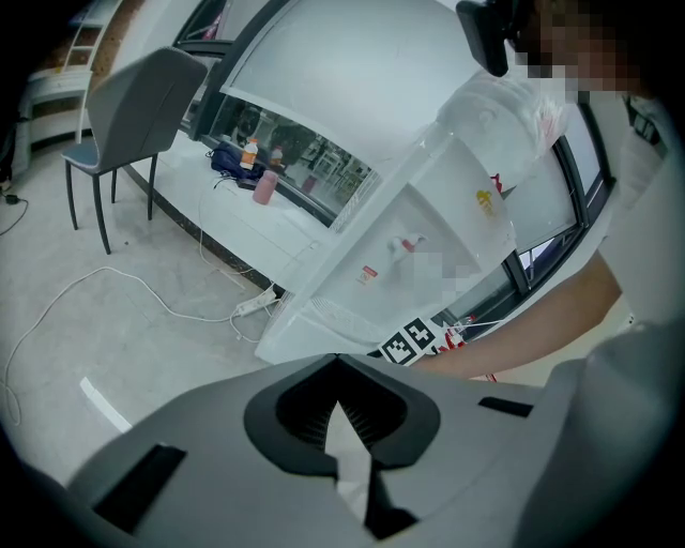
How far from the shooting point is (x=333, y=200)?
97.8cm

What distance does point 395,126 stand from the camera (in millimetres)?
633

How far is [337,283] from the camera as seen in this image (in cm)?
35.4

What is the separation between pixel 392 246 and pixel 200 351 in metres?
0.731

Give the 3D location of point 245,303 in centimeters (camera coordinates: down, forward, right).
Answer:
(14.3, 68.5, -43.7)

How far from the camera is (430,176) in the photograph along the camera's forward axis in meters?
0.193

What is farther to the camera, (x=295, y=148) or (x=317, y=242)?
(x=295, y=148)

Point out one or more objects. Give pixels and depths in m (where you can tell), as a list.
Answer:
- white table (215,204): 0.609 m
- power strip (255,305): 0.705 m
- dispenser (407,237)
- white cable (135,276)
- pink bottle (264,187): 0.613 m
- grey chair (130,108)

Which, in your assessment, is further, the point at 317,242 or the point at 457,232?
the point at 317,242

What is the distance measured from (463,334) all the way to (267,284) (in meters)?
1.570

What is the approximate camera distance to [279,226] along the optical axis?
637 millimetres

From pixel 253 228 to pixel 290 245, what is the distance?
18.8cm

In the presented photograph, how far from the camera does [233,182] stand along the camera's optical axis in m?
0.630

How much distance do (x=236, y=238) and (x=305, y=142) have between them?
0.695m

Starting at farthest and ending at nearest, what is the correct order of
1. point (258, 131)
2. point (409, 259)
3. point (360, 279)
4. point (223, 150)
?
point (258, 131), point (223, 150), point (360, 279), point (409, 259)

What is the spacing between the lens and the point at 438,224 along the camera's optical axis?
245 millimetres

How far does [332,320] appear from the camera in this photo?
0.356 m

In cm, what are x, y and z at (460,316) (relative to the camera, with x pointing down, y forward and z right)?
(39.5, 123.7, 109.7)
